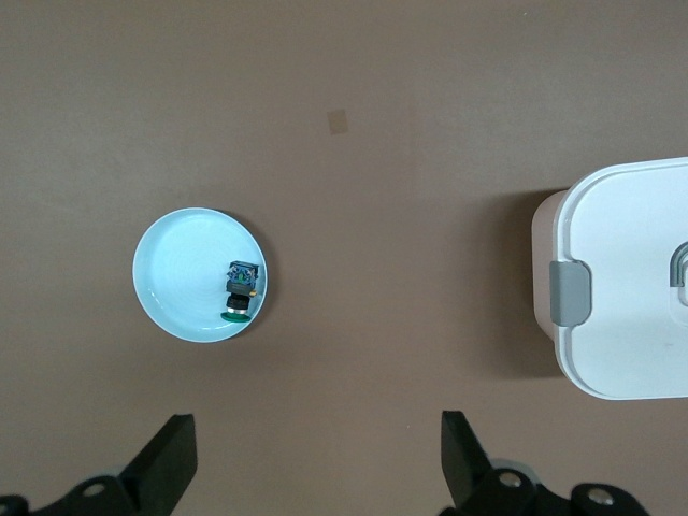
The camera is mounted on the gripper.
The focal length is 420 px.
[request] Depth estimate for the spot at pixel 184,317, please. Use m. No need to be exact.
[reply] Around 0.58 m.
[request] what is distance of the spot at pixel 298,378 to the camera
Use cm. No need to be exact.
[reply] Around 59 cm.
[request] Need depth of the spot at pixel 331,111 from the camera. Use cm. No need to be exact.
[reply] Around 54 cm.
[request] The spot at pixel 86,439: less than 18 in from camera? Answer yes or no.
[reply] No.
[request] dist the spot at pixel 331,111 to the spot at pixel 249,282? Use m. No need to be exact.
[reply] Around 0.25 m.
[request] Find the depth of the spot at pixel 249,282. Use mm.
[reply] Around 555 mm.
